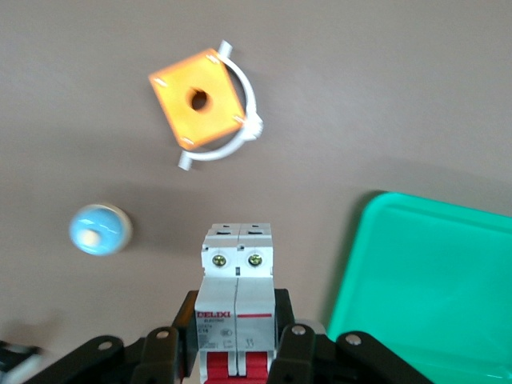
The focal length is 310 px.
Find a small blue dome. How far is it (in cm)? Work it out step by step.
Location: (98, 230)
Opposite edges: (100, 204), (100, 255)
Size in pixels = 255 − 204 = 51 px
True size ≈ 6.2 cm
Depth = focal length × true size ÷ size in pixels = 310 × 6.2 ÷ 51 = 37.7 cm
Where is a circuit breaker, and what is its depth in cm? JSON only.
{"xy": [237, 300], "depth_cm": 14.1}
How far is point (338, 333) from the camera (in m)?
0.408
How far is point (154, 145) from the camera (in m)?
0.380
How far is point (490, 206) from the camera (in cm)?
40.6
